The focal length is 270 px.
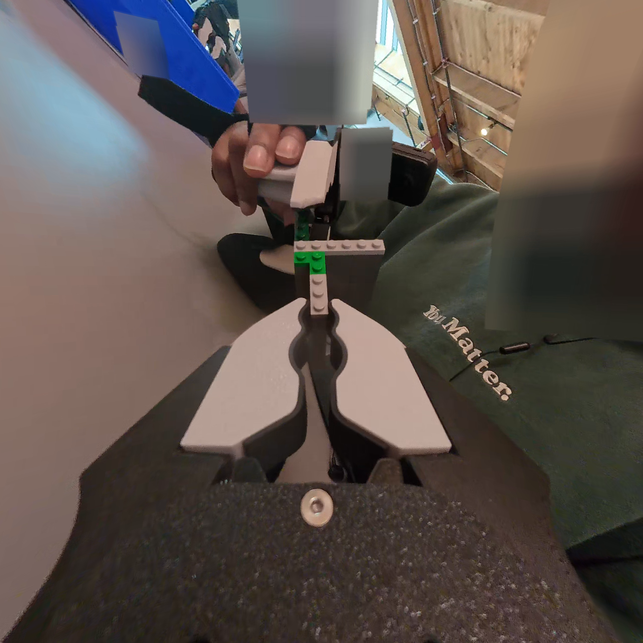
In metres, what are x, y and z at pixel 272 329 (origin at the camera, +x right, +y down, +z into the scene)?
(-0.019, 0.003, 0.103)

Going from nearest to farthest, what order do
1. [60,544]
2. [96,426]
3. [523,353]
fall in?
[60,544] < [96,426] < [523,353]

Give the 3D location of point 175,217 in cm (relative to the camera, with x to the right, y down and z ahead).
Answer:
(-15.6, -11.2, 29.0)

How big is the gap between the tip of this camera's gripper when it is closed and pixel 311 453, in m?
0.167

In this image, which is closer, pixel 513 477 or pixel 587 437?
pixel 513 477

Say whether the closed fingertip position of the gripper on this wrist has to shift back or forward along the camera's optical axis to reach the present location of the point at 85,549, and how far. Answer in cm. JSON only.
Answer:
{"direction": "back", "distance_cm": 9.7}

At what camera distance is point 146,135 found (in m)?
0.342

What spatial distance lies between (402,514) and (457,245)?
36.8cm

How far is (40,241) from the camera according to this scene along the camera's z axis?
160 millimetres

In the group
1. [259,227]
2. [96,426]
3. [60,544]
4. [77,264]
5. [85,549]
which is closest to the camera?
[85,549]

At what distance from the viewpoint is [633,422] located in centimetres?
20.9

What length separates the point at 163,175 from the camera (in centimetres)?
32.0

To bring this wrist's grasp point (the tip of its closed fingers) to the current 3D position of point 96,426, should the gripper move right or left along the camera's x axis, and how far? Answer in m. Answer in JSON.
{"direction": "left", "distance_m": 0.108}

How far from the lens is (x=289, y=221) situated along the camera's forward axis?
246 millimetres

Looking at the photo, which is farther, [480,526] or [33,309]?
[33,309]

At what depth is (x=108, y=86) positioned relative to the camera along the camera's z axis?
338mm

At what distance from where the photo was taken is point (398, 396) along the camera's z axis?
3.01 inches

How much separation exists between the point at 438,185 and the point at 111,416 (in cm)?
45.8

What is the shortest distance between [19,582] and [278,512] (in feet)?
0.378

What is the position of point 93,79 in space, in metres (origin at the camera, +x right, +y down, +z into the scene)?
(-0.269, -0.285, 0.318)

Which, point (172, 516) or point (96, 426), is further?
point (96, 426)

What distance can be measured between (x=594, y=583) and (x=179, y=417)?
324 mm

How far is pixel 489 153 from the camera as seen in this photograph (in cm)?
470.1

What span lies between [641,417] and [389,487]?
286 millimetres

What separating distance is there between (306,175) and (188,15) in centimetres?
106.0

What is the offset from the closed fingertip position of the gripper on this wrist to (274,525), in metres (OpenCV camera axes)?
(-0.007, 0.044, -0.097)

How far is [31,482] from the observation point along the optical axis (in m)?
0.105
